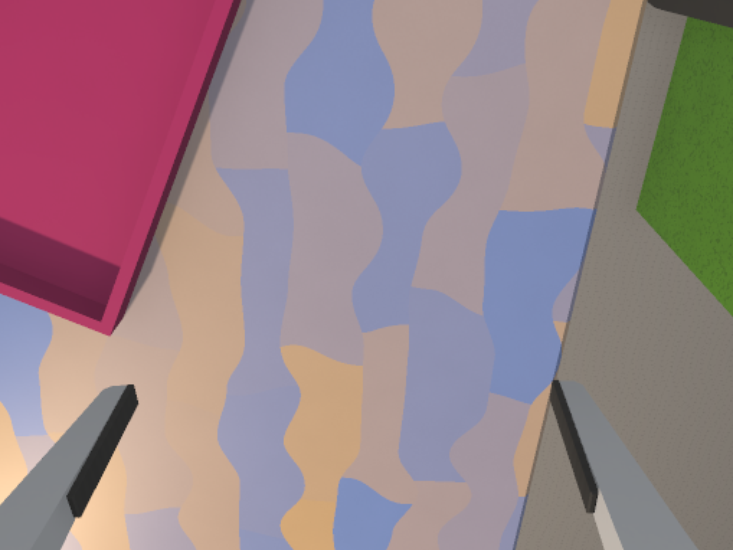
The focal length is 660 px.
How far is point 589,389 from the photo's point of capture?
1076 millimetres

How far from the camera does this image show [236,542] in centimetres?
29.1

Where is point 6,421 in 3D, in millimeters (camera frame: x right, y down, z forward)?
(-141, 57, 264)

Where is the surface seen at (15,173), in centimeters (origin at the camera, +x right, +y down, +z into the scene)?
(-11.2, -3.2, 21.4)

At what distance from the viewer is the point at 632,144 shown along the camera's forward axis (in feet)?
2.92

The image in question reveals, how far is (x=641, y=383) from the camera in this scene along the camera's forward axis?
1067 millimetres

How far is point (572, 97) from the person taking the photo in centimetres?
19.9

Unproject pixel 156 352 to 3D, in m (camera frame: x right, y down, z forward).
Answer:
(-0.078, 0.028, 0.247)

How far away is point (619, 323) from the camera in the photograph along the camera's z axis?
40.04 inches

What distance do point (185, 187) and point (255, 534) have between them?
0.520 feet

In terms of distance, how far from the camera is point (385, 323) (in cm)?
23.8

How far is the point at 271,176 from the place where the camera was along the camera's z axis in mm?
214

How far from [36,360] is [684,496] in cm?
121.3

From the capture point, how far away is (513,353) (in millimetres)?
242
